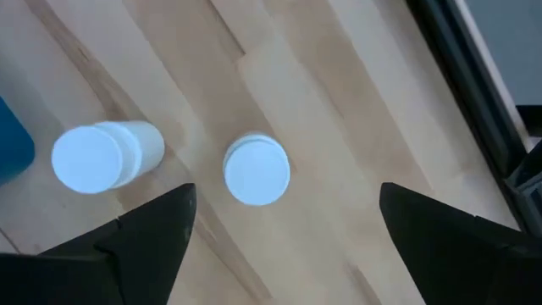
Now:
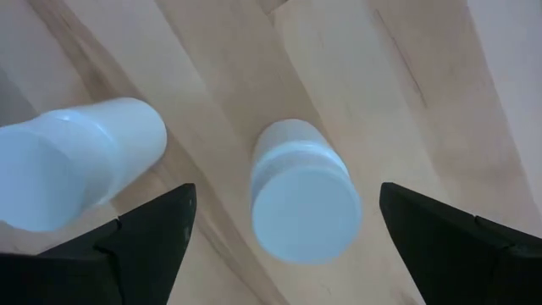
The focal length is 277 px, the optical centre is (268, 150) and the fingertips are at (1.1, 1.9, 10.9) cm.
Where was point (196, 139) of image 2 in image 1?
[186, 149]
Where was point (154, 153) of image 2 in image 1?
[157, 157]
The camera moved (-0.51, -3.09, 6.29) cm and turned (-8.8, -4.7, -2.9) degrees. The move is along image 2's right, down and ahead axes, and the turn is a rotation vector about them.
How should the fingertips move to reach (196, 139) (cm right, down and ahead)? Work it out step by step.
Match in image 1: (186, 149)
Lens distortion: small
Without the rotation = (186, 149) rotated by (8.8, 4.7, 2.9) degrees = (211, 103)
Shift in y = 103 - 139 = -36 px
Pixels from centre = 103 - 150 = -47 px
Depth = (focal length * move down - pixels from centre * move ahead) / shift = (277 * (-3.09) - (-47) * 6.29) / (-36) = (-855.93 - (-295.63)) / (-36) = -560.3 / (-36) = 15.6 cm
Right of the camera = (x - centre x) * depth / focal length = (196 - 268) * 15.6 / 277 = -4.1 cm
Down from the camera = (y - centre y) * depth / focal length = (139 - 150) * 15.6 / 277 = -0.6 cm
From the fingertips = (right, down, depth) - fingertips = (-4.1, -0.6, 15.6) - (1.1, 1.9, 10.9) = (-5.2, -2.5, 4.7) cm
Would the fingertips close on that exact spot? no
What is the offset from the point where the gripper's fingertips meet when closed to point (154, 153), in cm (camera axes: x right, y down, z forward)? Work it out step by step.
Match in image 1: (157, 157)
Lens distortion: small
Without the rotation = (157, 157) rotated by (8.8, 4.7, 2.9) degrees = (183, 110)
Shift in y = 110 - 153 = -43 px
Pixels from centre = 110 - 150 = -40 px
Depth = (focal length * move down - pixels from centre * move ahead) / shift = (277 * (-3.09) - (-40) * 6.29) / (-43) = (-855.93 - (-251.6)) / (-43) = -604.33 / (-43) = 14.1 cm
Right of the camera = (x - centre x) * depth / focal length = (154 - 268) * 14.1 / 277 = -5.8 cm
Down from the camera = (y - centre y) * depth / focal length = (153 - 150) * 14.1 / 277 = 0.2 cm
From the fingertips = (right, down, depth) - fingertips = (-5.8, 0.2, 14.1) - (1.1, 1.9, 10.9) = (-6.9, -1.7, 3.2) cm
Would the fingertips close on that exact spot? no
